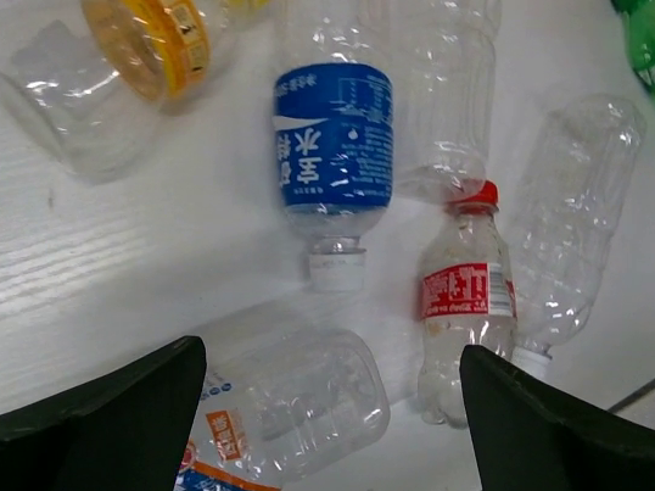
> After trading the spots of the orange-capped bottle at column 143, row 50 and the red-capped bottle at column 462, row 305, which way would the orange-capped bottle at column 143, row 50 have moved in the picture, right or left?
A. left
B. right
B
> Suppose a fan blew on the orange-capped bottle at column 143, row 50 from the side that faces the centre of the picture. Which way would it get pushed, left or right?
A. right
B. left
B
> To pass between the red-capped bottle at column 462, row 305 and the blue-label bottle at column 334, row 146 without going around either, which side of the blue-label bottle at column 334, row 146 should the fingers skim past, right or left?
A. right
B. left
A
